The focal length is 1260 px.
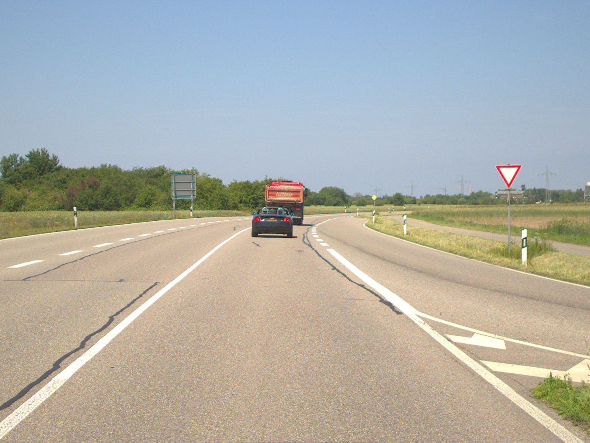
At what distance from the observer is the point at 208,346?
1300 cm

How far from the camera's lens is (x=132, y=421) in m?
8.67

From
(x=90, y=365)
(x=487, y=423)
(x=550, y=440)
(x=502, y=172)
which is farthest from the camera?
(x=502, y=172)

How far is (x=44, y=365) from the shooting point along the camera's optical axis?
1143cm

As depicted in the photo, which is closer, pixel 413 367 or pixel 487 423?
pixel 487 423

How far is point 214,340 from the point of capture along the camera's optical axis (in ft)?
44.5

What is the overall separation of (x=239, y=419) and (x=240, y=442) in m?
0.78

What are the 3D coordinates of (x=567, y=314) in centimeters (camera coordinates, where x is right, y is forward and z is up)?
(391, 1819, -133)

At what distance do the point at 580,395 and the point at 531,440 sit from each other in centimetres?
121

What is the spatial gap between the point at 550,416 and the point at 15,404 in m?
3.92

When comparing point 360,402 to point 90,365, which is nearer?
point 360,402

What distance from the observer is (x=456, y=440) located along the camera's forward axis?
8166 millimetres

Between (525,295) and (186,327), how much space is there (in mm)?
8532

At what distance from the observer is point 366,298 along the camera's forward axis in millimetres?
19651

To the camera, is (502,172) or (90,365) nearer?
(90,365)

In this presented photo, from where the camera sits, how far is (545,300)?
2059cm

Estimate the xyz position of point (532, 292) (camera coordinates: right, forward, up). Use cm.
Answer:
(427, 2275, -127)

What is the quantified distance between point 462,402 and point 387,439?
1739 mm

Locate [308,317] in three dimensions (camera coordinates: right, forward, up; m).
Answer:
(0.17, 16.35, -1.23)

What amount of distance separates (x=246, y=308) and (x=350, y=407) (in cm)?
810

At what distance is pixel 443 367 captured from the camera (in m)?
11.7

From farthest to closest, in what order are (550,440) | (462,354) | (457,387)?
(462,354), (457,387), (550,440)

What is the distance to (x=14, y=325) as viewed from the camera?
48.4 feet
